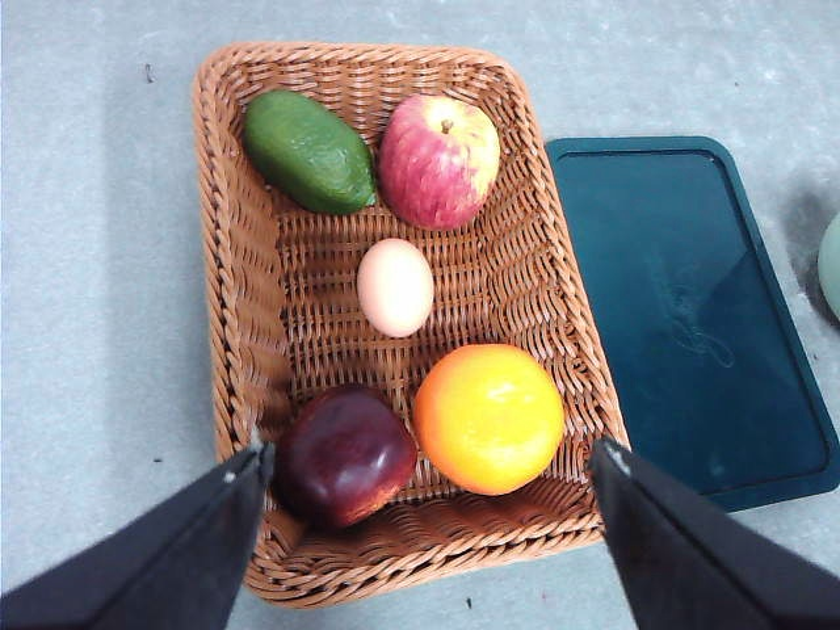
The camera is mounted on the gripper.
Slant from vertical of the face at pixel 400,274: 86 deg
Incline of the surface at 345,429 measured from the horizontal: 4 deg
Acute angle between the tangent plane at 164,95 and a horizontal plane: 0 deg
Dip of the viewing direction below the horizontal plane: 67 deg
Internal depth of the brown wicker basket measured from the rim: 2 inches
